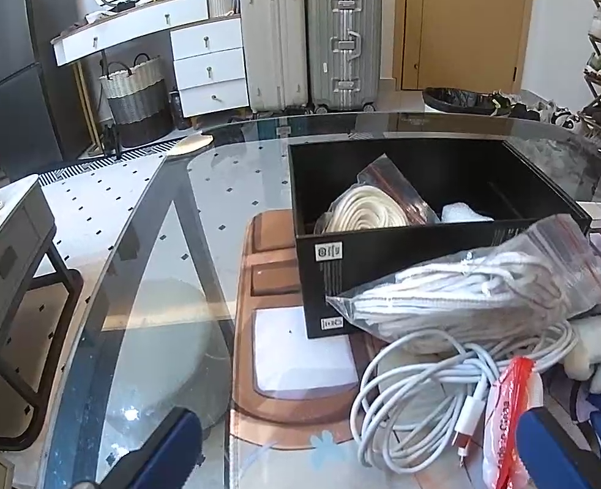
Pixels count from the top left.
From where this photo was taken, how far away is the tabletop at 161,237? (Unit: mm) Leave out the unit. 325
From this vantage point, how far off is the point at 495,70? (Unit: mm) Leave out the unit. 2050
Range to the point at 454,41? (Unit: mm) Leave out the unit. 1959
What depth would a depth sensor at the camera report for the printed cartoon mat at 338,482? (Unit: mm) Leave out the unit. 142
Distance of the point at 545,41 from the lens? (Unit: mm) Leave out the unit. 1725
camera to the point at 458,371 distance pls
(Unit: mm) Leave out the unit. 141
